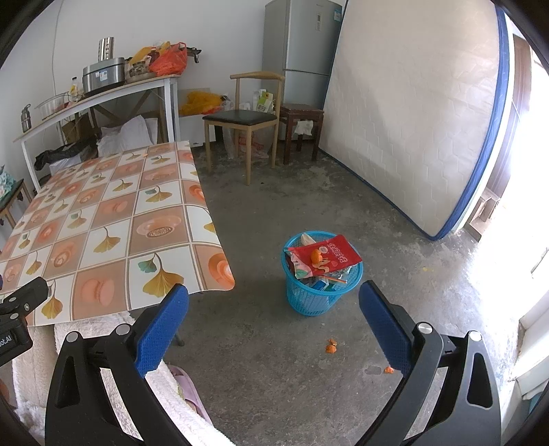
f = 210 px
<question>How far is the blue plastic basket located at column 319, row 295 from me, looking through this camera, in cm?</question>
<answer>53.8 cm.</answer>
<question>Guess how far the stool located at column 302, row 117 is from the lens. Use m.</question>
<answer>Maybe 1.373 m.</answer>
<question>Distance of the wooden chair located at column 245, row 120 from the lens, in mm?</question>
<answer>About 1158 mm.</answer>
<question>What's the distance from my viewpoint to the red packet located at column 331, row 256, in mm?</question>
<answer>Its depth is about 610 mm.</answer>
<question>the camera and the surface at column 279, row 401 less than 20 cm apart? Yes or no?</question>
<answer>No</answer>
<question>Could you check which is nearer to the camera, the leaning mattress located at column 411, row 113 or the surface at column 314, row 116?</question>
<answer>It's the leaning mattress located at column 411, row 113.</answer>
